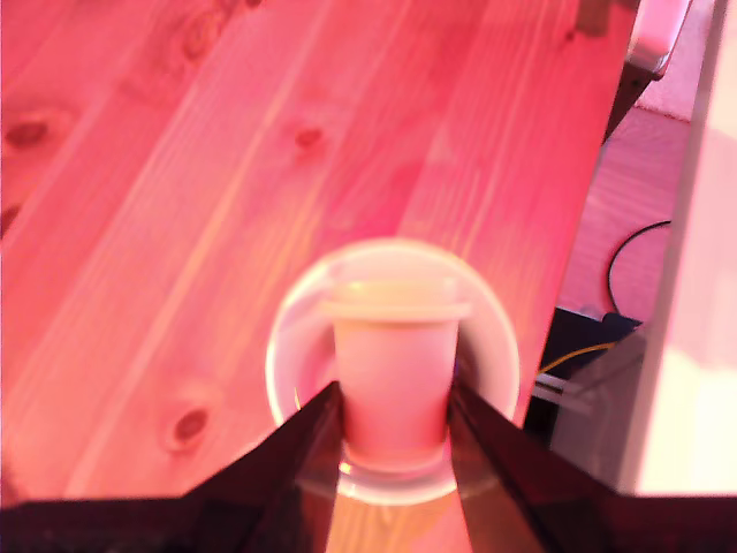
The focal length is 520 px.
Prompt: Which is the more faraway one, point (517,366) or point (321,248)?
Response: point (321,248)

Prompt: Can you tell how far point (357,210) is from the camera? No need to be exact. Say it as you would aloud.
Response: twenty-seven centimetres

Prompt: Quick one: depth of point (453,305)? No need to be exact. Say it as you would aloud.
Response: eleven centimetres

Prompt: Point (532,335) is less than 60 centimetres from camera, true? Yes or no?
Response: yes

Prompt: What's the depth to point (293,211)? No need to be exact. Say it as you would aloud.
Response: twenty-seven centimetres

Prompt: Depth reading at point (378,340)? No need to be exact. Say it as you would aloud.
Response: eleven centimetres

Prompt: How far from point (321,248) is point (517,366)? No need to be exact. Say it as you would aloud.
Response: thirteen centimetres

